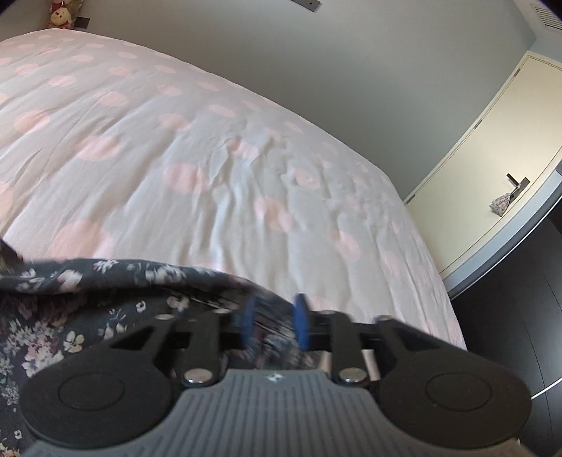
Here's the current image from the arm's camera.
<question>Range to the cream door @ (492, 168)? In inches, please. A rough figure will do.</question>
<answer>50 inches.</answer>
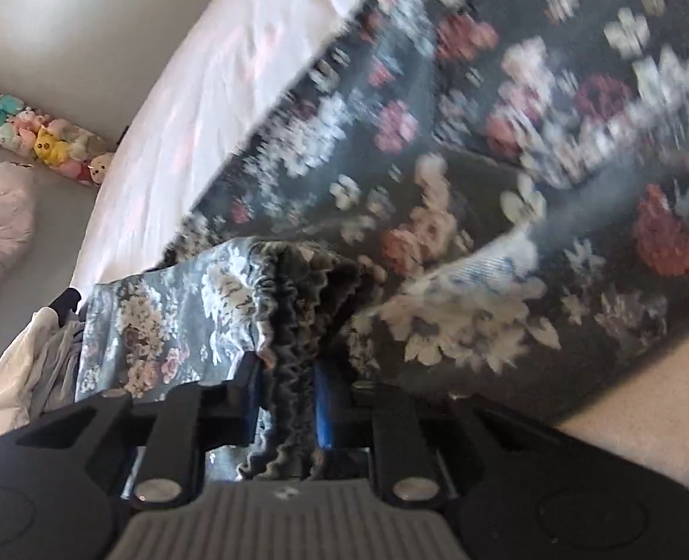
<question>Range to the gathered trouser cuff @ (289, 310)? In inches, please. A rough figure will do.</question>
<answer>5 inches.</answer>
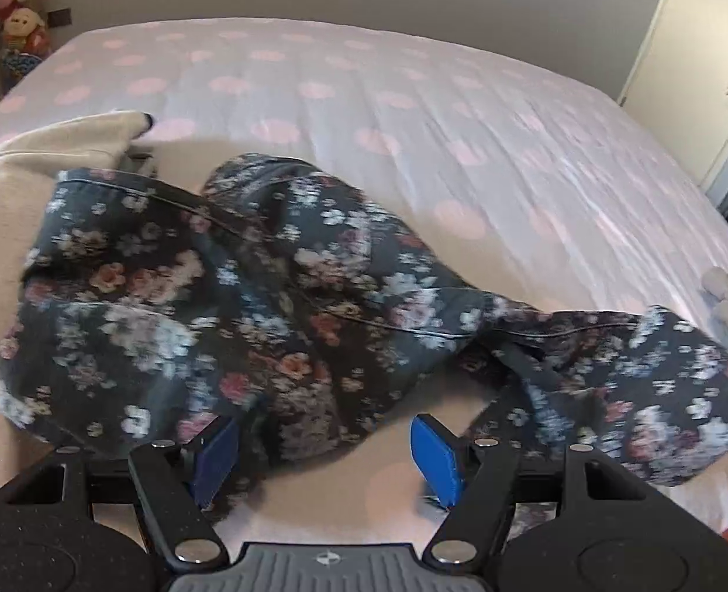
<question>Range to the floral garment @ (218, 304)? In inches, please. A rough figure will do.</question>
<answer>10 inches.</answer>
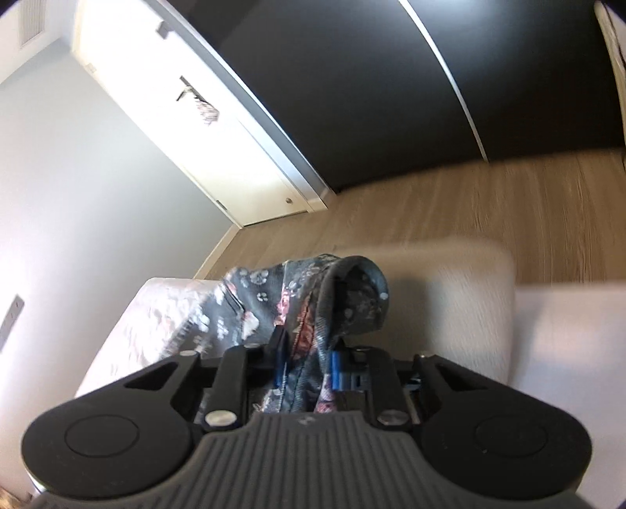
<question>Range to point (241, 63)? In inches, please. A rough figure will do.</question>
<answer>42 inches.</answer>
